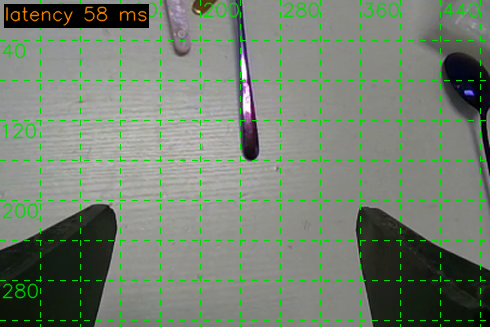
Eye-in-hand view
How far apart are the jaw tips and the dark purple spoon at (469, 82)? About 30.2 cm.
